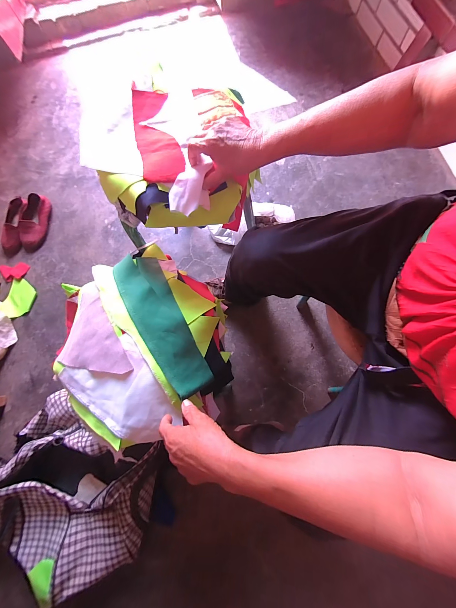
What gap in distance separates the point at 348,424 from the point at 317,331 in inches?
18.10

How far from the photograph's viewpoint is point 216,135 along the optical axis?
13.69 inches

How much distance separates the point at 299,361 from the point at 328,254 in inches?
17.90

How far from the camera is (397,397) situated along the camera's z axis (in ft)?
1.077

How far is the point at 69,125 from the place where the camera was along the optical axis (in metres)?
1.081

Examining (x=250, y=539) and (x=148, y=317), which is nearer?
(x=148, y=317)

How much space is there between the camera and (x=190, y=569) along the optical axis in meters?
0.612

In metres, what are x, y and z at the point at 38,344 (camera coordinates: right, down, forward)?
(-0.640, 0.138, 0.796)

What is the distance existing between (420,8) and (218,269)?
1.129 meters

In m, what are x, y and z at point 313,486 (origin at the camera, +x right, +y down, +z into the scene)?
(0.088, 0.189, 0.245)

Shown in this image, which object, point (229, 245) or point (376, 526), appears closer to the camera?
point (376, 526)

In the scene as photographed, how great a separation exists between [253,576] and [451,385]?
2.347ft

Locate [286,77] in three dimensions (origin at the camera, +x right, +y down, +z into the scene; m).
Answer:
(0.271, -1.042, 1.087)

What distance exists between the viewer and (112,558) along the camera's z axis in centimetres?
54.7

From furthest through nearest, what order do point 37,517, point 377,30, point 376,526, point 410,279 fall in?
point 377,30 > point 37,517 > point 410,279 > point 376,526

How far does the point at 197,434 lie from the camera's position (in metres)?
0.292

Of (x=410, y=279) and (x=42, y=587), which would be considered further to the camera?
(x=42, y=587)

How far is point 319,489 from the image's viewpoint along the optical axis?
24.3 centimetres

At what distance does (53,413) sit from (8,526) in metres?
0.260

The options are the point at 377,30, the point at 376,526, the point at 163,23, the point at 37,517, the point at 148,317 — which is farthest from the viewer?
the point at 163,23

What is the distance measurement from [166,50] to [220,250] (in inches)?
52.81

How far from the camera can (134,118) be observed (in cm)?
44.7

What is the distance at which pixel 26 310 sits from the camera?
0.833m
